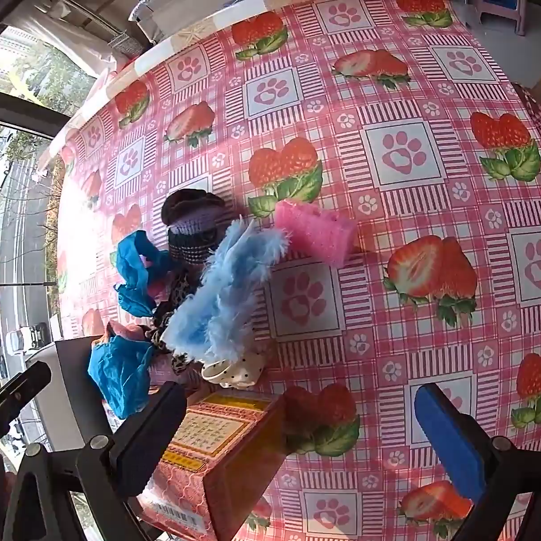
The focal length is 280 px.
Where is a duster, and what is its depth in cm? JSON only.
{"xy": [225, 295], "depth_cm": 21.0}
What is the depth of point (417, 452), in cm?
23.3
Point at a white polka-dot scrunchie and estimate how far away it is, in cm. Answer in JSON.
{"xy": [234, 373], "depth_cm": 22.8}
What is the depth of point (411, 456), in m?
0.23
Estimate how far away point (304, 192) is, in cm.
25.3
